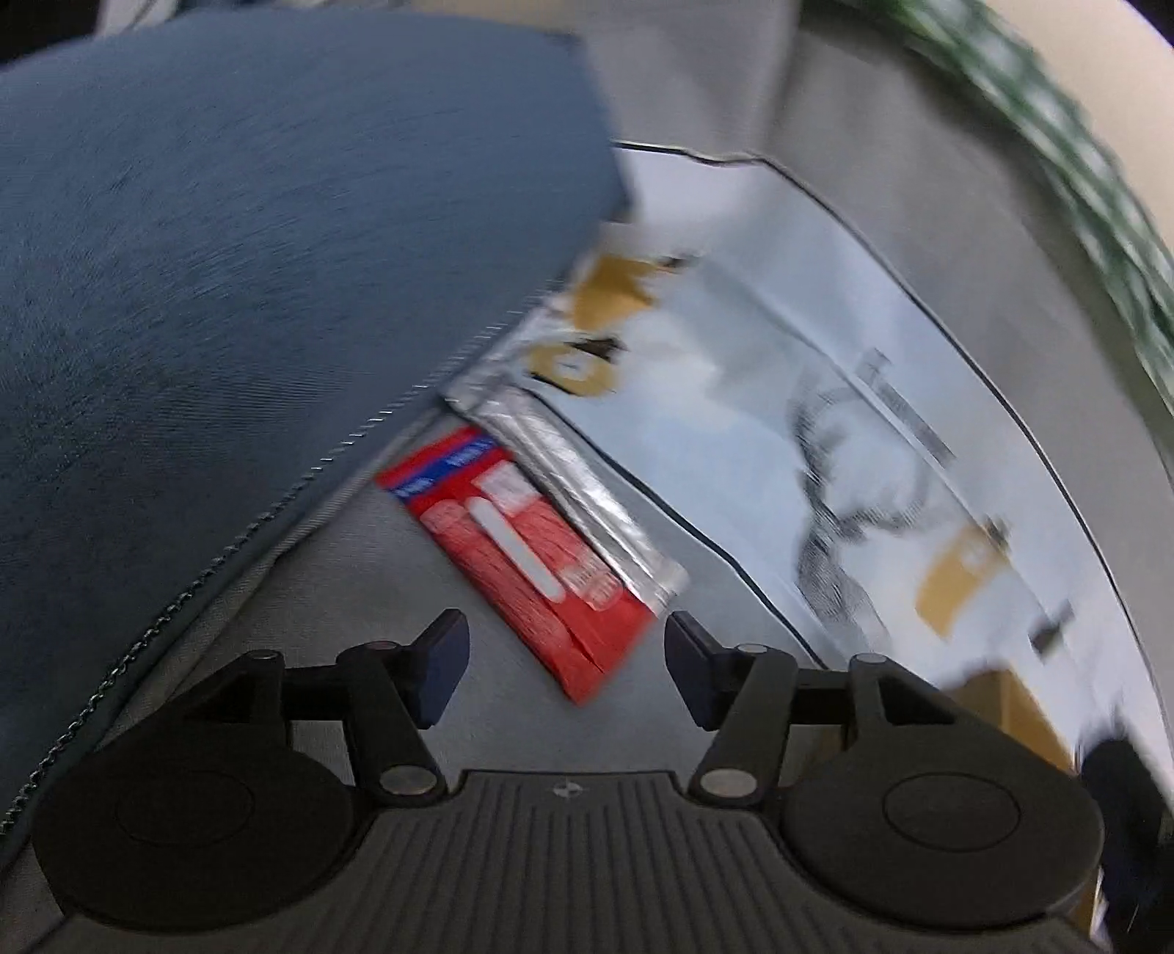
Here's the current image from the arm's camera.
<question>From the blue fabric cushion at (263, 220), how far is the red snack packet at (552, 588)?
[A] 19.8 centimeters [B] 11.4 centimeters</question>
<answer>[A] 19.8 centimeters</answer>
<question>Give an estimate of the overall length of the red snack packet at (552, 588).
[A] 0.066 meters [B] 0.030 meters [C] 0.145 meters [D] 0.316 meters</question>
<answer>[C] 0.145 meters</answer>
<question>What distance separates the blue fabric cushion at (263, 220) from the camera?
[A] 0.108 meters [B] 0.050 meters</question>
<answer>[A] 0.108 meters</answer>
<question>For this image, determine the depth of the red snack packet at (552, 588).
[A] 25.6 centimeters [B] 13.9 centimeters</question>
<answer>[A] 25.6 centimeters</answer>
